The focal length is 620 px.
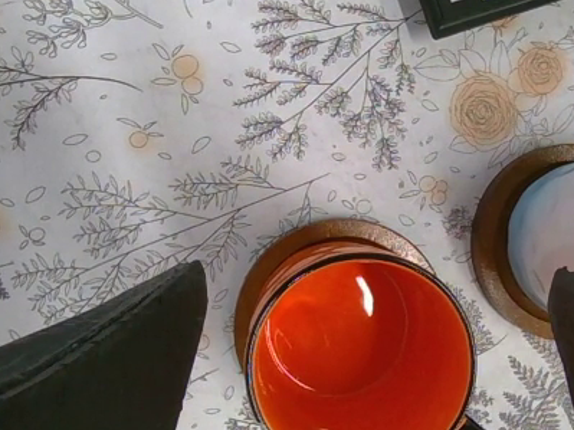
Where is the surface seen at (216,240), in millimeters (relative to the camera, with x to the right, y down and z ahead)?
(-34, 13, 320)

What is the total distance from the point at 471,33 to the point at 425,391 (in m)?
0.190

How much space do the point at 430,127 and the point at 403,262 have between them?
11.8 cm

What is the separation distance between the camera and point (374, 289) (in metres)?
0.312

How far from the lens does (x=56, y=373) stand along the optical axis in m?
0.089

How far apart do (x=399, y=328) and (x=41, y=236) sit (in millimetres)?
178

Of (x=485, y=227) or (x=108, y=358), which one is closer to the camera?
(x=108, y=358)

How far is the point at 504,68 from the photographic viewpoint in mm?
326

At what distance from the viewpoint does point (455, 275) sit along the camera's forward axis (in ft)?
1.078

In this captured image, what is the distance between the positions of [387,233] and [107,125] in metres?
0.147

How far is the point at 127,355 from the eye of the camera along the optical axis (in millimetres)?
111

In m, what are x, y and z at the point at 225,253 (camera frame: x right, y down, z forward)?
(-0.029, 0.019, 0.321)

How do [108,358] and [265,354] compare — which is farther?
[265,354]

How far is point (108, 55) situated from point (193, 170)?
0.221 feet

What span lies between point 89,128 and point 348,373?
0.570 ft

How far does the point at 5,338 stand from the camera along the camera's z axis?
31.6 centimetres

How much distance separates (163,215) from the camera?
0.318 m

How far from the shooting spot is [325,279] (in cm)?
31.0

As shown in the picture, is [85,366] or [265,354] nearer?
[85,366]

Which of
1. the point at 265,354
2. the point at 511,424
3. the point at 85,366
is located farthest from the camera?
the point at 511,424

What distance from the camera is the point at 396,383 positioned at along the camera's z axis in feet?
0.969

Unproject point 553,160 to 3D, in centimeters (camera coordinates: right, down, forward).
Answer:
(14.6, -3.0, 32.0)

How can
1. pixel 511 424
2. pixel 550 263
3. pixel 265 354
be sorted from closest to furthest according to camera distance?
pixel 550 263 → pixel 265 354 → pixel 511 424
